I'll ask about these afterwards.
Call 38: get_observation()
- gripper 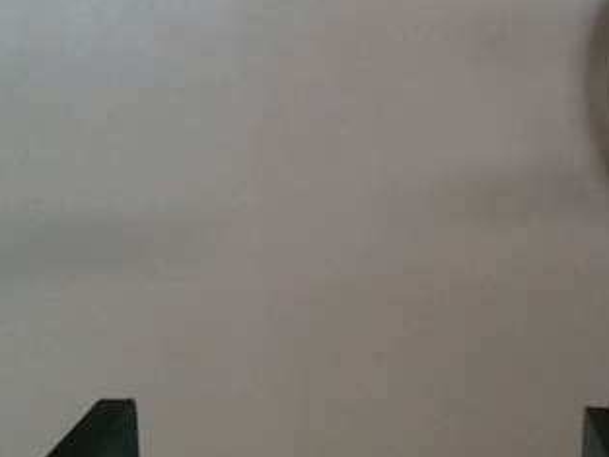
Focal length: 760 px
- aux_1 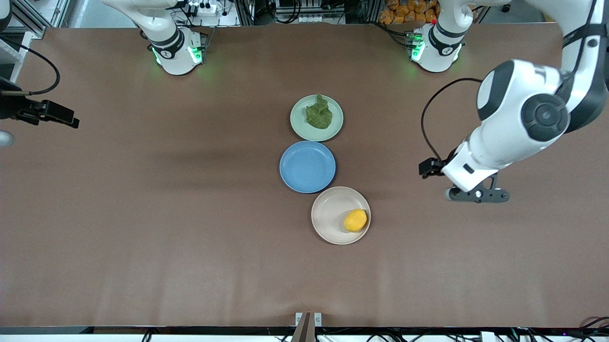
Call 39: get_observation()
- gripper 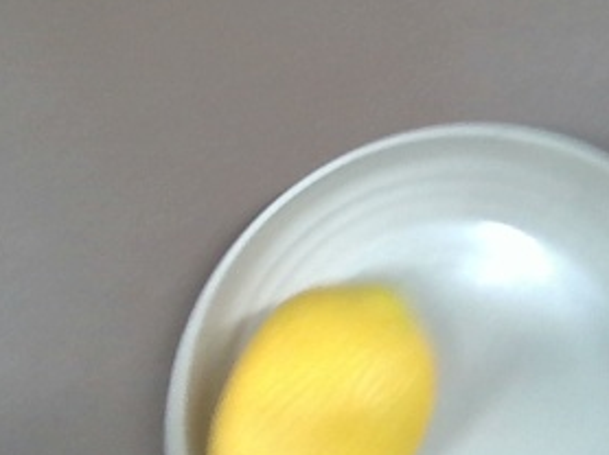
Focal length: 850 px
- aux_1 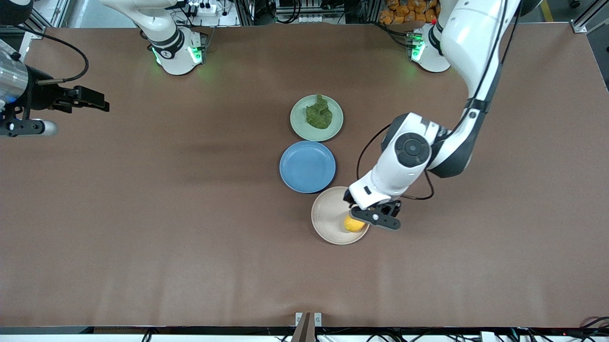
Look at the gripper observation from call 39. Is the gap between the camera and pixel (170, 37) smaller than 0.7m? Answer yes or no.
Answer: Yes
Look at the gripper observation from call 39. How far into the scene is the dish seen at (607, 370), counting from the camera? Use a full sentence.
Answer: The camera sees the dish seen at (607, 370) at a depth of 0.290m.
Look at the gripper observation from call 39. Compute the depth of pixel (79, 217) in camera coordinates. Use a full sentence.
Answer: From where the picture was taken, pixel (79, 217) is about 0.302m away.
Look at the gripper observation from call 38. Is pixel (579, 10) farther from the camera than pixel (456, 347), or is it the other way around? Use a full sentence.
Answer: Of pixel (579, 10) and pixel (456, 347), the one with the larger depth is pixel (456, 347).
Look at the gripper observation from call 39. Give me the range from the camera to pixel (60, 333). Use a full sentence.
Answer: In camera coordinates, pixel (60, 333) has a depth of 0.301m.
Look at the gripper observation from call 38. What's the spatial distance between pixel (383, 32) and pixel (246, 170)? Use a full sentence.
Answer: Measured point to point, pixel (383, 32) and pixel (246, 170) are 0.110m apart.
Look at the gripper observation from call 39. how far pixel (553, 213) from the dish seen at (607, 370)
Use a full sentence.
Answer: Pixel (553, 213) and the dish seen at (607, 370) are 0.059m apart.
